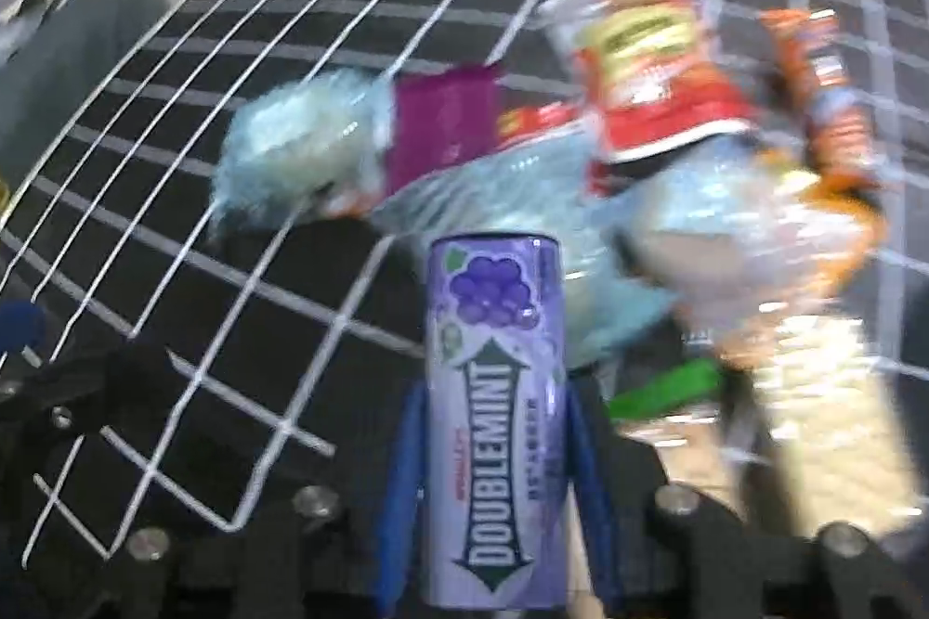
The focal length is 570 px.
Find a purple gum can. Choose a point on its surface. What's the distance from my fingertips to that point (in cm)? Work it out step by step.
Where the fingertips would meet: pixel (499, 402), depth ≈ 12.9 cm
Purple gum can: pixel (493, 326), depth ≈ 11.3 cm
Forward = object depth - fingertip depth = 11.3 - 12.9 = -1.6 cm
Right of the fingertips ≈ -0.1 cm
Down from the fingertips ≈ -2.1 cm
Distance = √(forward² + right² + down²) = √((-1.6)² + (-0.1)² + (-2.1)²) = 2.6 cm
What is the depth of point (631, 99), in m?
0.24
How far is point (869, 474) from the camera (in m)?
0.14
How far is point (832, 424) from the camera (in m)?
0.15
